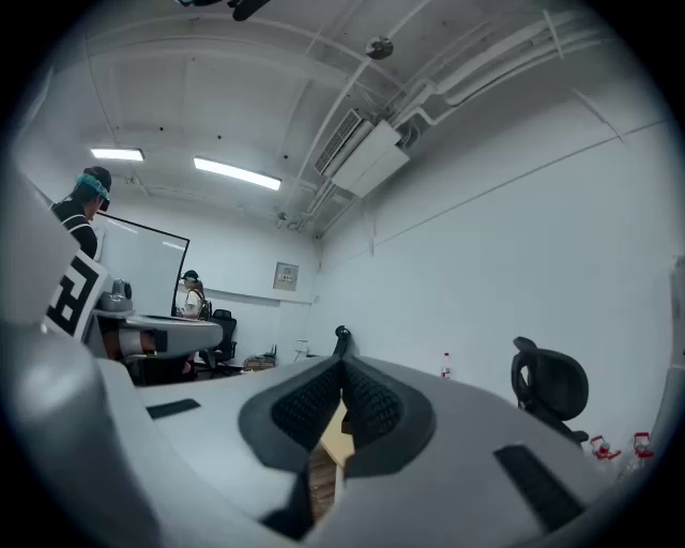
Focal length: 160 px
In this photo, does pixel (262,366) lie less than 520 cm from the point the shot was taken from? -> yes
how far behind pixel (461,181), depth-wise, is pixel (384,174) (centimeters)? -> approximately 63 cm
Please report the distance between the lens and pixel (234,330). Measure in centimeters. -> approximately 264 cm
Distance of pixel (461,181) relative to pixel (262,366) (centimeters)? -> approximately 388 cm
